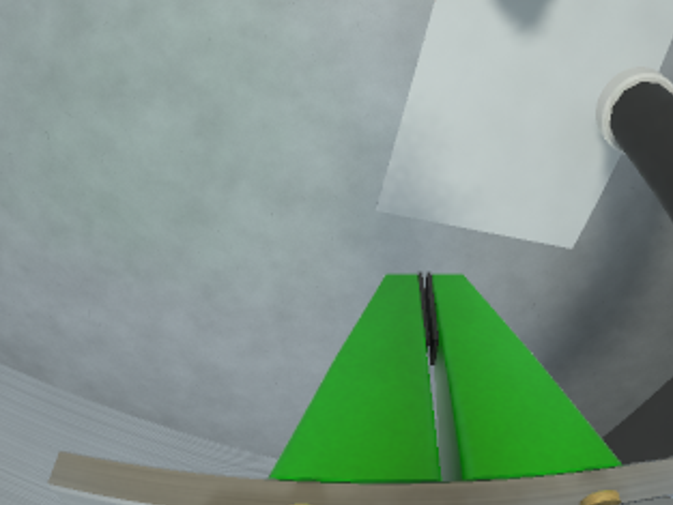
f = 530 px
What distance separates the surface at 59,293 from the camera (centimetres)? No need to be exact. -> Approximately 68 centimetres.
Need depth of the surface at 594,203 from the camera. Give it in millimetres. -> 532 millimetres from the camera.
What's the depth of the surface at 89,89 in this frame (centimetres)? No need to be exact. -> The depth is 48 centimetres.
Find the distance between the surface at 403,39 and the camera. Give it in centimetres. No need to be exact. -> Somewhere near 44 centimetres.
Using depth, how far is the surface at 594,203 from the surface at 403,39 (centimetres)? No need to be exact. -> Approximately 28 centimetres.
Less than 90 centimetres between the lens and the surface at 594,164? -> yes
